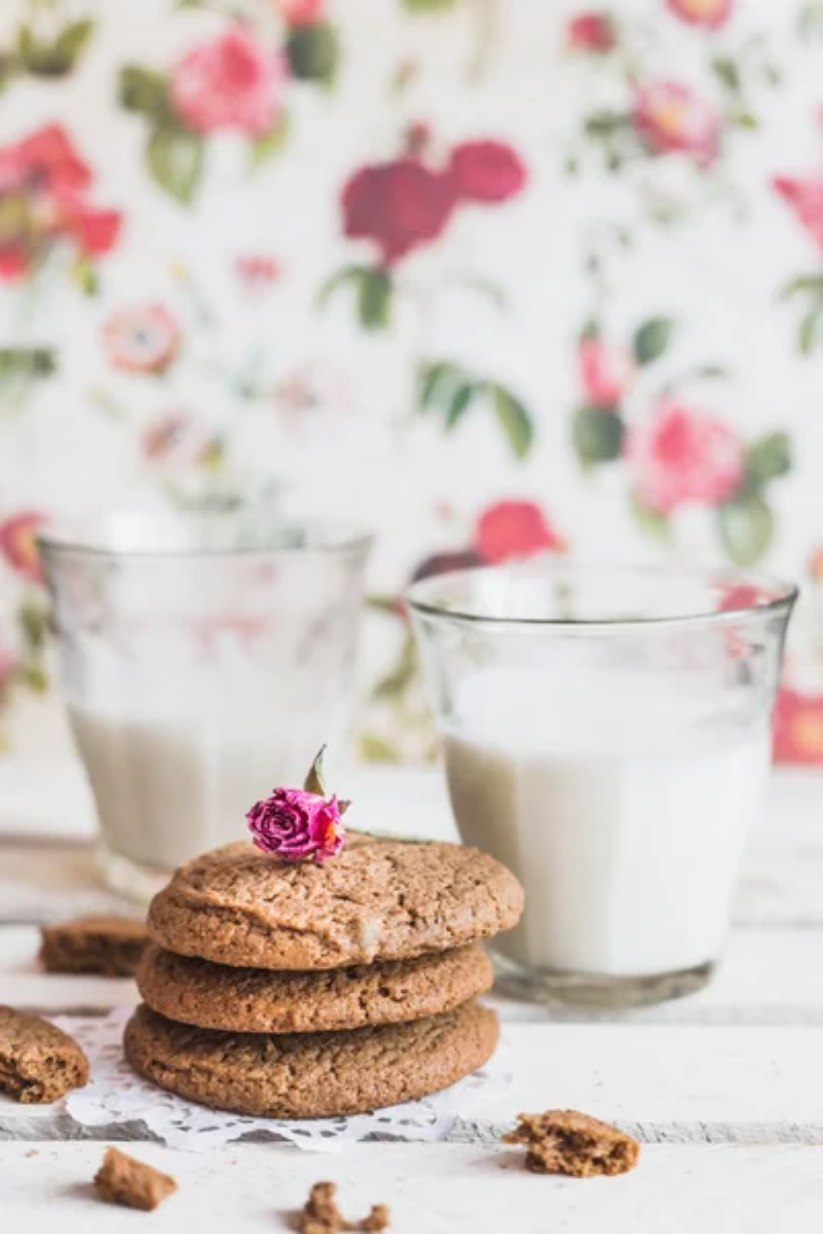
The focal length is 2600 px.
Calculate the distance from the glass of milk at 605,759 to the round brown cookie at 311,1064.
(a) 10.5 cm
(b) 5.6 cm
a
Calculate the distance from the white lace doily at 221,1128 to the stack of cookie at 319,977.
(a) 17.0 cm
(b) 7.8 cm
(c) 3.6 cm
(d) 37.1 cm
c
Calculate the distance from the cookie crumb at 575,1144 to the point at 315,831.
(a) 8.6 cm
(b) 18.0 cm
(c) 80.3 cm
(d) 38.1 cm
a
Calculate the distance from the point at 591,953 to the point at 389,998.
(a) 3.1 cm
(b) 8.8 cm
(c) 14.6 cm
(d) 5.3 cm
b
